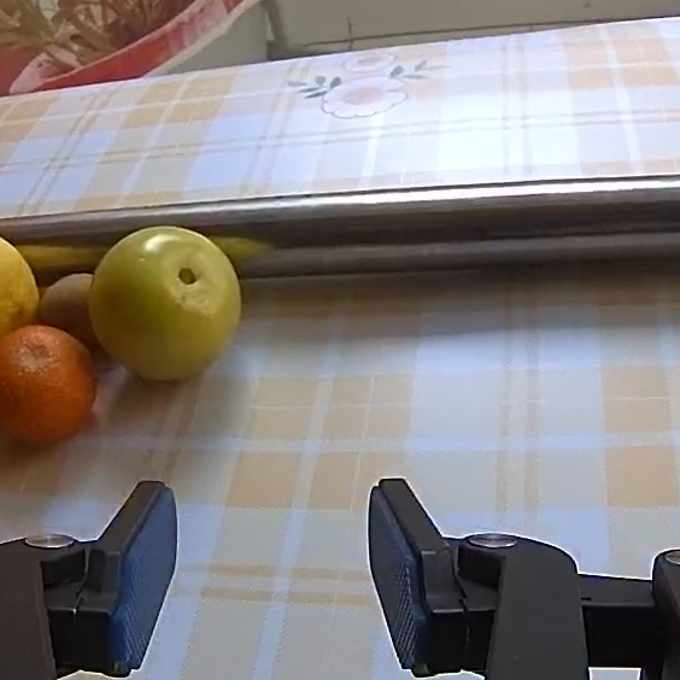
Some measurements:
**On a centred gripper, which side is a bumper pad against the steel pole at (556, 214) least needed, right or left?**
Left

**If the mandarin at (37, 400) is towed to the right on screen, is it being pulled toward the green round fruit at (166, 304)?**
Yes

**Which way would a fan aimed from the steel pole at (556, 214) at the mandarin at (37, 400) push the air, left or right as seen by the camera?**
Left

